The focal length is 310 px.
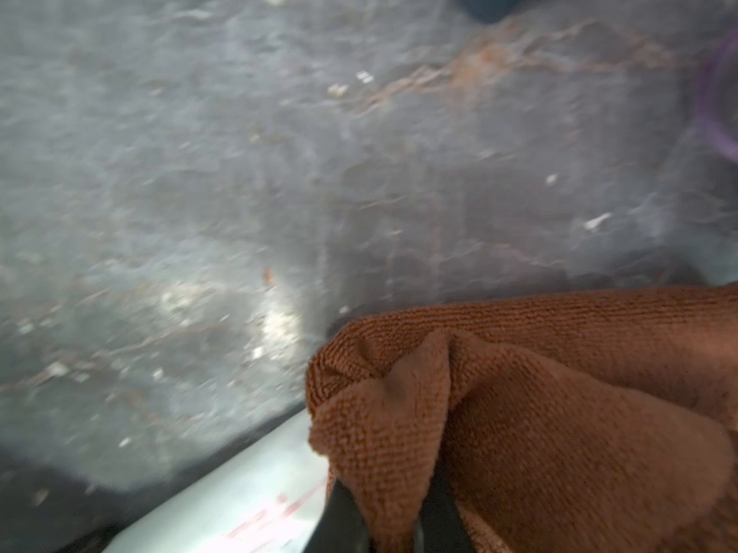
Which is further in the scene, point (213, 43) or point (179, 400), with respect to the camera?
point (179, 400)

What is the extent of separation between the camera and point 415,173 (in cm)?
8.7

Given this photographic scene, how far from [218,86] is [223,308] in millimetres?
58

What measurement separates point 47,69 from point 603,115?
0.146 m

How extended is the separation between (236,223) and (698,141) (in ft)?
0.443

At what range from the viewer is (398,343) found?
0.089 m

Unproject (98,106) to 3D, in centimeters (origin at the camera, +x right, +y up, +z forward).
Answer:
(-7.0, 4.1, 8.4)

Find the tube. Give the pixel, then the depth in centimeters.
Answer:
[246,498], 10.3 centimeters

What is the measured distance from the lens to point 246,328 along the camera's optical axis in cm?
10.1

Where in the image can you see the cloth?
(574, 406)

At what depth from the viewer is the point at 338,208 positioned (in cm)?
9.0

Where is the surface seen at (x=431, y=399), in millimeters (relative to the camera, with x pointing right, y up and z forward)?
(14, -26, 69)

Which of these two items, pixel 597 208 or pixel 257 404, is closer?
pixel 597 208

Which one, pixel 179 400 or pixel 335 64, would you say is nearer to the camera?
pixel 335 64

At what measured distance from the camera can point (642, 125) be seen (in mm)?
82

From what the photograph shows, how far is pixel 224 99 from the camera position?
3.26 inches

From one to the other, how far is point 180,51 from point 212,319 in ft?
0.225

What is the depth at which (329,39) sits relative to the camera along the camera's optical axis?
0.078 meters

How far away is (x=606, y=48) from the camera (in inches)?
3.04
